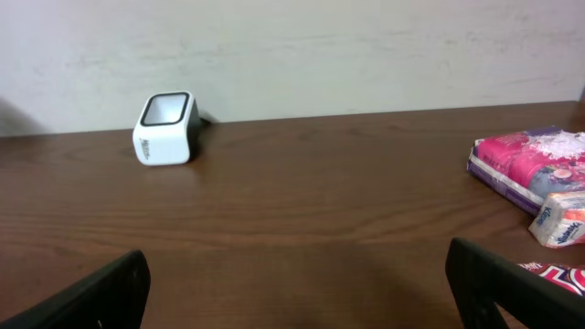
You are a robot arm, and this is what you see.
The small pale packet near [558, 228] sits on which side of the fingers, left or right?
Right

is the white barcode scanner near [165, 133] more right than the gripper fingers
No

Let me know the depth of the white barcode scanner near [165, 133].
0.458m

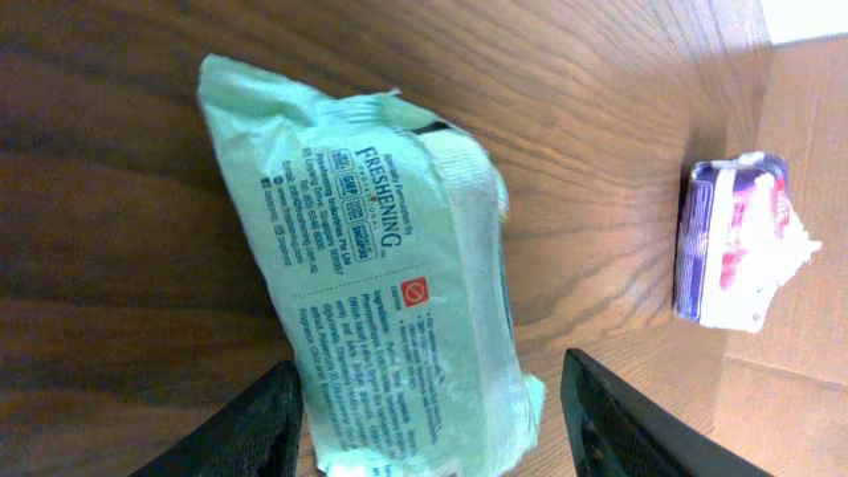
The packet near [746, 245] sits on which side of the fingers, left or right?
Right

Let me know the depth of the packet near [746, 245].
0.304m

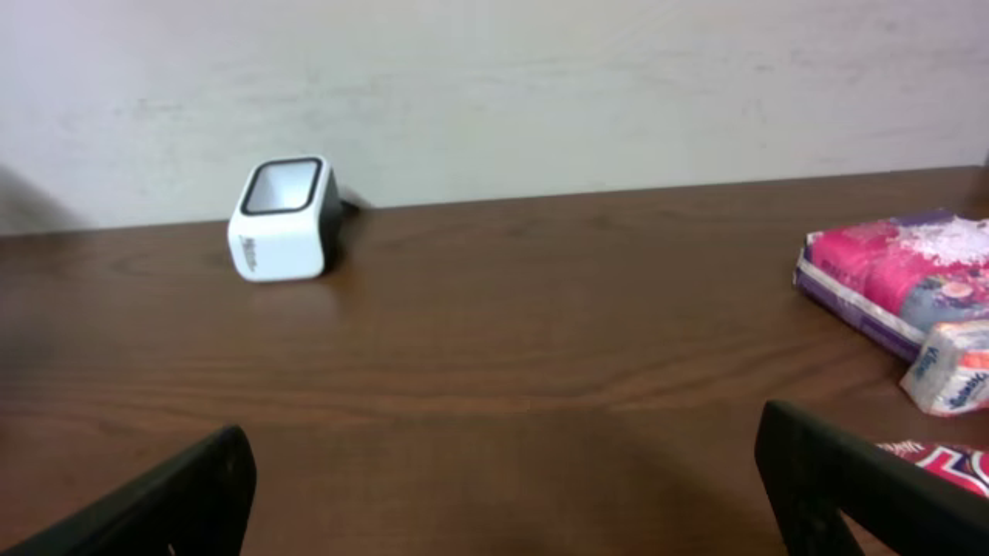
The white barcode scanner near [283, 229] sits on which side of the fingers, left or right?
Left

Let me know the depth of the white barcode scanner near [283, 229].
0.459m

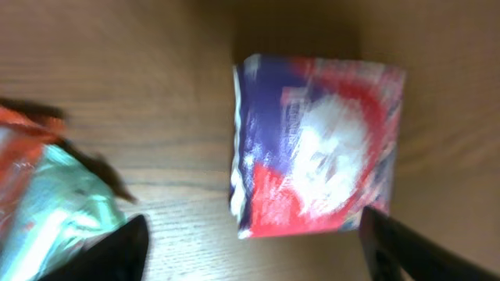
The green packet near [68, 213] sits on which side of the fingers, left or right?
Left

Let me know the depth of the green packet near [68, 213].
0.165m

